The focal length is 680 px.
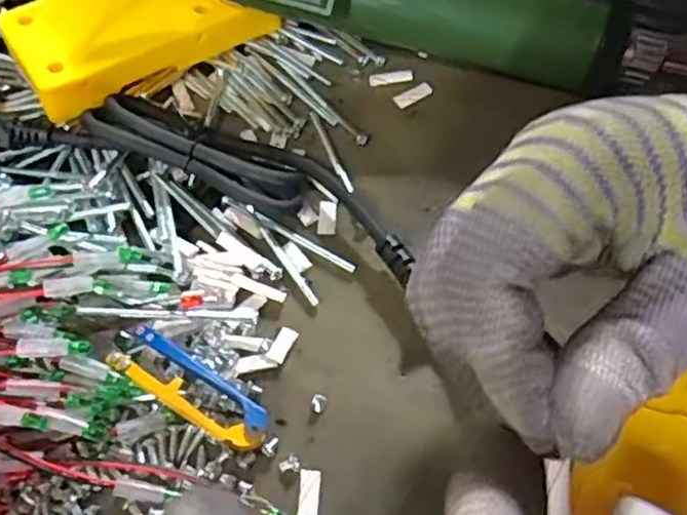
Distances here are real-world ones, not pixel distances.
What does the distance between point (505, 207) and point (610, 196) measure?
0.94 inches

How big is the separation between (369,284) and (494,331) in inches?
5.00

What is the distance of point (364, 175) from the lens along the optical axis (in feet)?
1.05

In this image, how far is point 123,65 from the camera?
31.1 cm

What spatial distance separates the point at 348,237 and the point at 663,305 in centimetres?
15.4

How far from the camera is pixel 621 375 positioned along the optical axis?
165 mm

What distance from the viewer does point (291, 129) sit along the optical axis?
0.33m

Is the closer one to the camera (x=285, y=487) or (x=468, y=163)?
(x=285, y=487)

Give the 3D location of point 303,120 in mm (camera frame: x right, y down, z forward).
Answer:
(-20, -67, 334)

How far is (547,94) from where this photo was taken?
332 mm

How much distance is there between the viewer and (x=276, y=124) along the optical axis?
33.2 cm

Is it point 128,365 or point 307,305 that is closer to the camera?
point 128,365

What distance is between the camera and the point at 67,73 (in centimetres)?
30.1

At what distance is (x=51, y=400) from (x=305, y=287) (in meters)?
0.11

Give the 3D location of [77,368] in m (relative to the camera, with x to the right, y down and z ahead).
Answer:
(-0.100, 0.042, 0.252)

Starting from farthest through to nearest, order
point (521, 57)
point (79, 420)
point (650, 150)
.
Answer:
point (521, 57), point (79, 420), point (650, 150)

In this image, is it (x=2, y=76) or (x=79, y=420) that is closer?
(x=79, y=420)

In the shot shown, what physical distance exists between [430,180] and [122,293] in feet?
0.48

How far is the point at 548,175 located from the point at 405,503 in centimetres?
13.7

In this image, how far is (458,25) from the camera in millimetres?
312

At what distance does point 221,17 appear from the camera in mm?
327

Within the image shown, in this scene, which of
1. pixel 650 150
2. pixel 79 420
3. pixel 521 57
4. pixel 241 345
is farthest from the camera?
pixel 521 57

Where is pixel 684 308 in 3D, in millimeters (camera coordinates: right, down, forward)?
(81, 12, 168)
